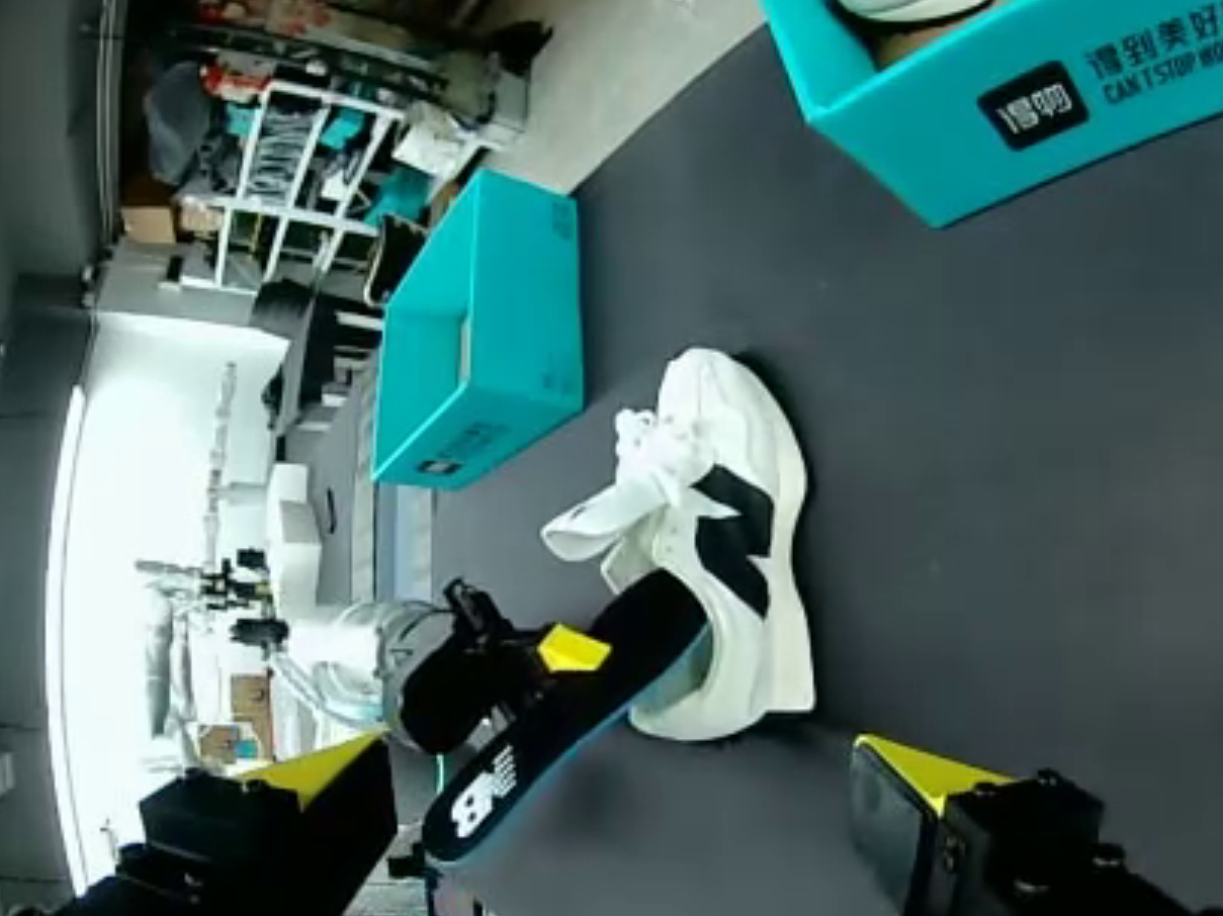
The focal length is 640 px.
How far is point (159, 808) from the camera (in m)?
0.062
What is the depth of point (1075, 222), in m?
0.278
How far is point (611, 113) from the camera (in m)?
2.146
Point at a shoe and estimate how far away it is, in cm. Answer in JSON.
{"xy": [702, 505], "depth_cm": 41.4}
